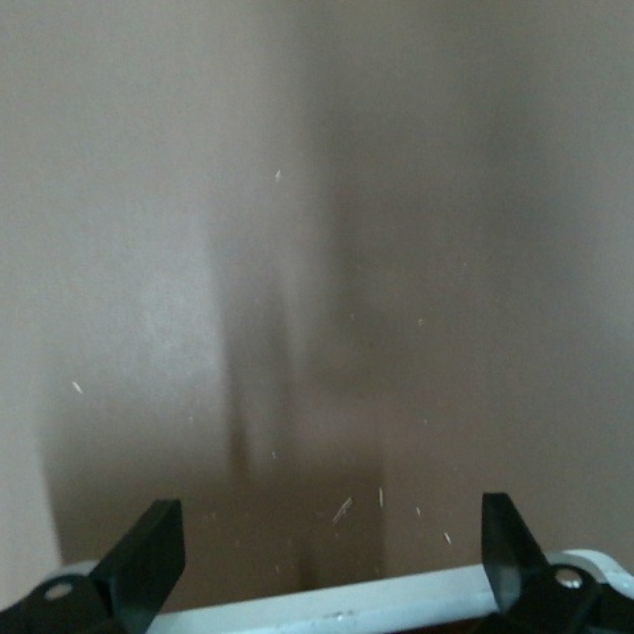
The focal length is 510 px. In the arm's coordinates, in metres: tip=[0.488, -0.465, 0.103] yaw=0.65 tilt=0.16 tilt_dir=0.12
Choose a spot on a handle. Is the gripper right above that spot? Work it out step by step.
Handle: at (362, 601)
Going straight down, the gripper lands at: (318, 407)
Offset right in the image ≈ 0.005 m
Offset up in the image ≈ -0.006 m
Image right, in the arm's axes = (cos(yaw), sin(yaw)) = (cos(0.65), sin(0.65)) = (0.796, 0.605)
Image up, in the arm's axes = (-sin(yaw), cos(yaw)) = (-0.605, 0.796)
Move = offset right * image right + offset up * image up = 0.005 * (0.796, 0.605) + (-0.006) * (-0.605, 0.796) = (0.008, -0.002) m
New position = tip + move = (0.488, -0.465) + (0.008, -0.002) = (0.496, -0.467) m
Length of the move = sqrt(0.008^2 + (-0.002)^2) = 0.008 m
Lined up (within 0.02 m)? 0.008 < 0.02, so yes
